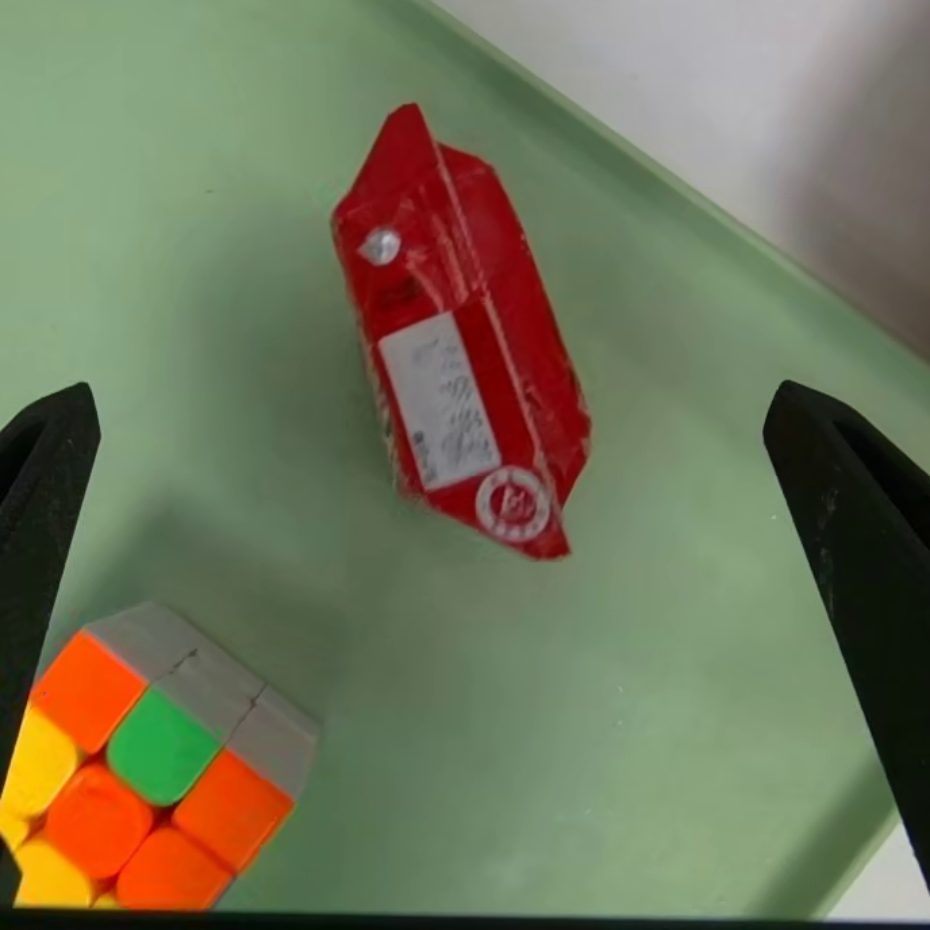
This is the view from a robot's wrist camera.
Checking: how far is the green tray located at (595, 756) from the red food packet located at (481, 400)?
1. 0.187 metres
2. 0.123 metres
2. 0.123 metres
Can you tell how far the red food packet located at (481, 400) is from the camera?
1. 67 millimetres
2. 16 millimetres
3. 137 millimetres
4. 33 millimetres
3. 137 millimetres
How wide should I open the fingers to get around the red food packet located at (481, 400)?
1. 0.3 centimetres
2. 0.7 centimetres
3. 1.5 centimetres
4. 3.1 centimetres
4. 3.1 centimetres
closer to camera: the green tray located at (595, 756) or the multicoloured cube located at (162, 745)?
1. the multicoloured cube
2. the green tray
1. the multicoloured cube
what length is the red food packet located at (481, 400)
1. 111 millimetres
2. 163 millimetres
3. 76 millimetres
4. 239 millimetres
3. 76 millimetres
